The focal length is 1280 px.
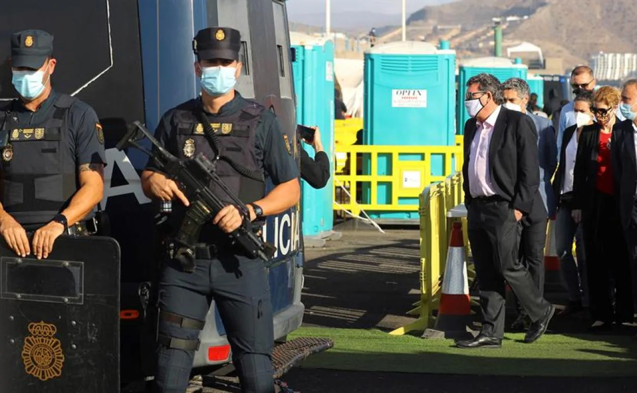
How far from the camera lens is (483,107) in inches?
332

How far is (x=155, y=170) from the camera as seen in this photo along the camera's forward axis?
5.65m

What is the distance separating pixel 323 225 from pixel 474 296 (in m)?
5.09

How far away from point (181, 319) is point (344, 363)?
2699mm

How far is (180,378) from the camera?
564 cm

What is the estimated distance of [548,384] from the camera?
24.8ft

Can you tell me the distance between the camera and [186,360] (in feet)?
18.6

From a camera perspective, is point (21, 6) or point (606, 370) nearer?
point (21, 6)

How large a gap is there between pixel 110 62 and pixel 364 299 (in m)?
5.44

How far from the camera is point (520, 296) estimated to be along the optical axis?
28.5ft

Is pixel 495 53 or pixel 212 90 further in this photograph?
pixel 495 53

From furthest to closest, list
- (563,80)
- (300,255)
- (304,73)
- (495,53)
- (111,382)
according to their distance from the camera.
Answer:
(495,53)
(563,80)
(304,73)
(300,255)
(111,382)

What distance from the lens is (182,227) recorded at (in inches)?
221

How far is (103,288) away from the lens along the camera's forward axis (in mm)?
5441

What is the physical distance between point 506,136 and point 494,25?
186 feet

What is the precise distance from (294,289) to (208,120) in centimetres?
205

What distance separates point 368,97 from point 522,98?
8839 millimetres

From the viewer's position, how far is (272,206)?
18.7ft

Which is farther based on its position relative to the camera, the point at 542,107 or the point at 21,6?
the point at 542,107

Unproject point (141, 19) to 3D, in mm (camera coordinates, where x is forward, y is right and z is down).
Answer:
(6289, -870, -872)

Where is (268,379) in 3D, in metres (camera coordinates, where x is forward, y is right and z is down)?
(5.71, -0.22, 0.82)

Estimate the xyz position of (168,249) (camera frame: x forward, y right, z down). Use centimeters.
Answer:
(562, -66, 23)

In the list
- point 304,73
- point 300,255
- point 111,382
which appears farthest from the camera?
point 304,73
